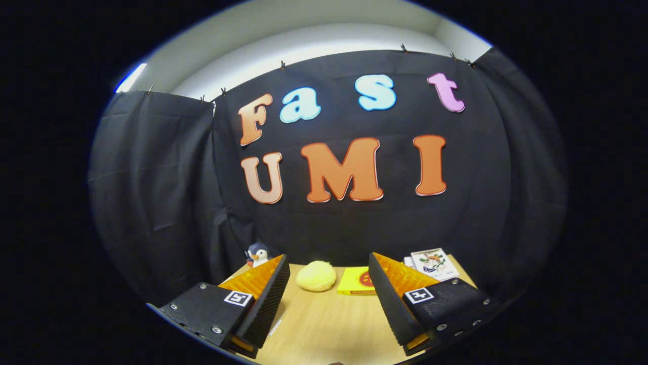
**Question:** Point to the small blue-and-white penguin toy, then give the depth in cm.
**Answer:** (256, 254), 66.8 centimetres

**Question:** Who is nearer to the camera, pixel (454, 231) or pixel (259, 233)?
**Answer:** Pretty sure it's pixel (454, 231).

